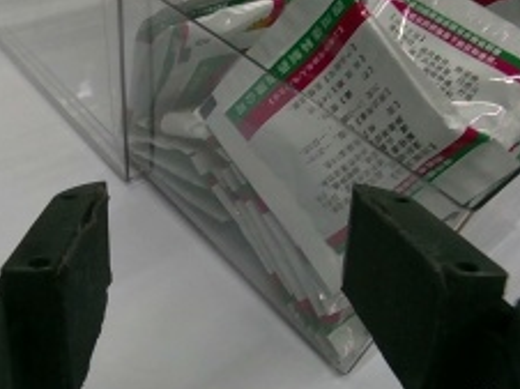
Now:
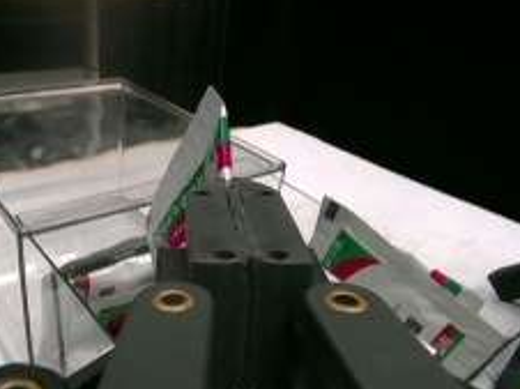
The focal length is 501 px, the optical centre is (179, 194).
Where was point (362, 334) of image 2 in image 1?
on the gripper
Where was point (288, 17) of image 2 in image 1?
out of view
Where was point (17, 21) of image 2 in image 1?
out of view
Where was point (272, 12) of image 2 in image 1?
out of view
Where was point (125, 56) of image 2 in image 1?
out of view
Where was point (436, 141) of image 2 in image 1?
out of view
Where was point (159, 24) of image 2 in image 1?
out of view
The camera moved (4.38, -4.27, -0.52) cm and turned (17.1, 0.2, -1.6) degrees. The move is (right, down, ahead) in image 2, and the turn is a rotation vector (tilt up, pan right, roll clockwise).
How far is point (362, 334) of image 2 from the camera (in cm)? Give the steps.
Same point in image 1: it moves with the camera, so can't triangulate
Estimated depth ≈ 6.4 cm
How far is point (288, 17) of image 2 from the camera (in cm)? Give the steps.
Same point in image 1: out of view, so can't triangulate
Estimated depth ≈ 146.9 cm
